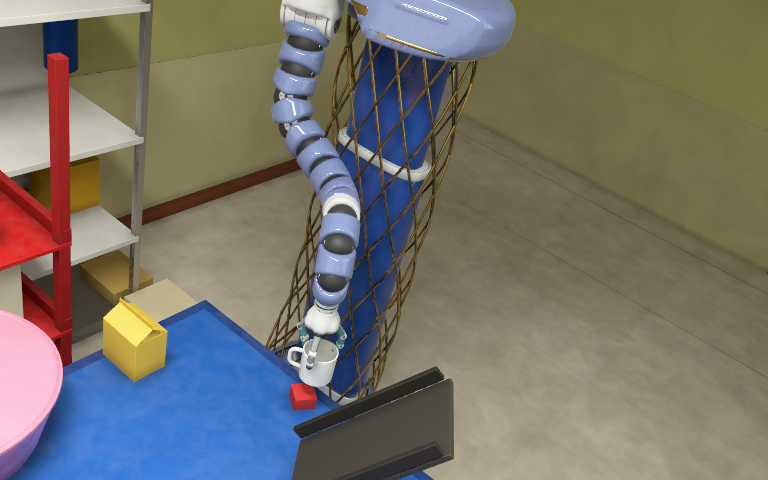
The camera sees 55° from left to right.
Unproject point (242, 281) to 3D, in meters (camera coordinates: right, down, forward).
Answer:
(-0.685, 0.201, 3.566)

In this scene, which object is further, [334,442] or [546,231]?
[546,231]

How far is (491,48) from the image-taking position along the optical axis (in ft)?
6.04

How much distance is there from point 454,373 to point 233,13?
2.03 metres

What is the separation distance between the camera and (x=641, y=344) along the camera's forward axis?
3.87 m

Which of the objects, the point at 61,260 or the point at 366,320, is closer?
the point at 61,260

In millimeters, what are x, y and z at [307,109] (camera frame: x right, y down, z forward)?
(-214, -366, 2066)

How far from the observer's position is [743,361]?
12.954 ft

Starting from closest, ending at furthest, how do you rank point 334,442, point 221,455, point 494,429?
1. point 334,442
2. point 221,455
3. point 494,429

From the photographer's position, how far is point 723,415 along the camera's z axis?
3.54 m

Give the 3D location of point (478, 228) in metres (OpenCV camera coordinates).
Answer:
(0.577, -0.070, 4.495)

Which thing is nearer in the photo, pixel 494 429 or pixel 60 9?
pixel 60 9

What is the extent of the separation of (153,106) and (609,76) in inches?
123.02

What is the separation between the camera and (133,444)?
177.4cm

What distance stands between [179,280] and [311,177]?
166.4 centimetres

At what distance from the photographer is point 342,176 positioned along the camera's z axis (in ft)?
6.59

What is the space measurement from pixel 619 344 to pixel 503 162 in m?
1.93

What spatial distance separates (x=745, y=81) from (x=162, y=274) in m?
3.65

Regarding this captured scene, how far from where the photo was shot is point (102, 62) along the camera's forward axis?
3.15m

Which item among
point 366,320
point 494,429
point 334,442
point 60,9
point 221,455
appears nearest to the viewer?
point 334,442

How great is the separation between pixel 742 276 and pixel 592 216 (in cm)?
100.8

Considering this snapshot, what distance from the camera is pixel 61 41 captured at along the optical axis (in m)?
2.64

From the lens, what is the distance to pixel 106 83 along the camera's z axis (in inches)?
126.57
